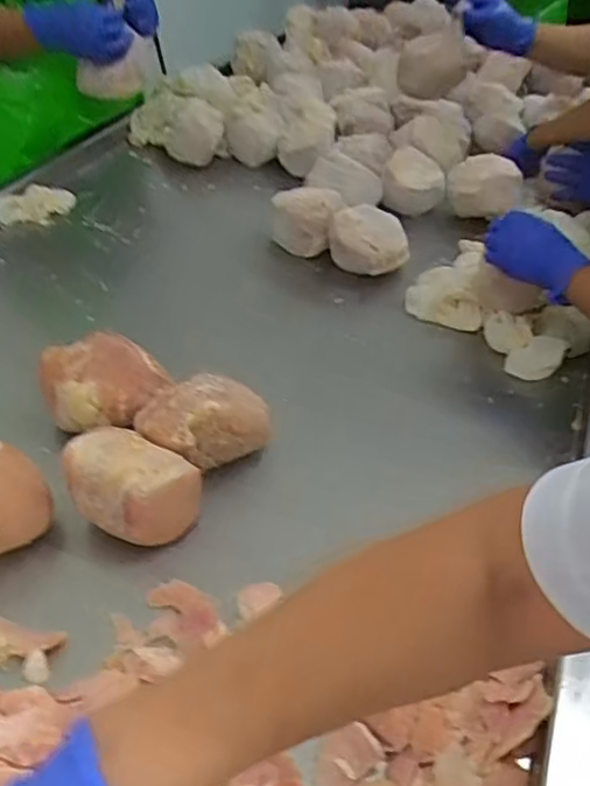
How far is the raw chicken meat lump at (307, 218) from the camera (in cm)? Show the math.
Opposite edges: (306, 186), (306, 259)
Physical size ≈ 12.2 cm
Size in pixels = 259 − 186 = 73 px
Focal length ≈ 680 px
Depth = focal length × physical size ÷ size in pixels = 680 × 12.2 ÷ 73 = 113.6 cm
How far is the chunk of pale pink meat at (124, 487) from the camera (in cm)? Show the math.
Opposite edges: (66, 481), (202, 481)
Physical size ≈ 14.1 cm
Size in pixels = 202 − 66 = 136 px
Depth = focal length × physical size ÷ size in pixels = 680 × 14.1 ÷ 136 = 70.5 cm
